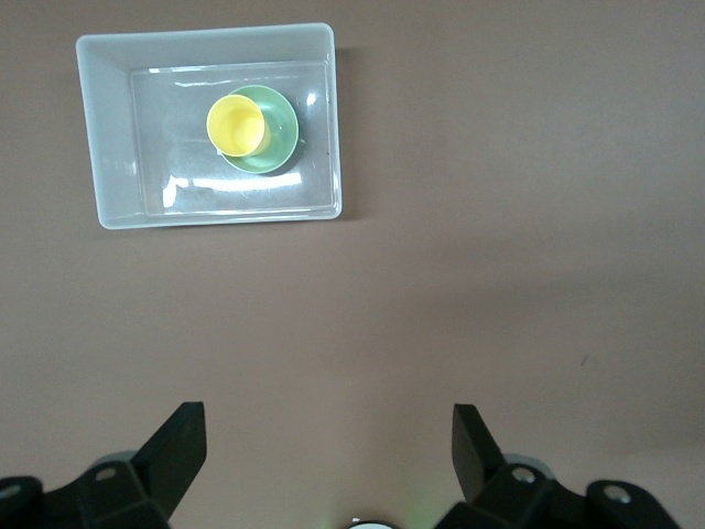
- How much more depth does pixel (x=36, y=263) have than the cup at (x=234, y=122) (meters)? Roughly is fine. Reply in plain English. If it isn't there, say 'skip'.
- 0.10 meters farther.
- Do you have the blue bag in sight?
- Nope
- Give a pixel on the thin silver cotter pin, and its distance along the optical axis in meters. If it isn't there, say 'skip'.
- skip
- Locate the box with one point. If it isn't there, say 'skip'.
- (x=100, y=132)
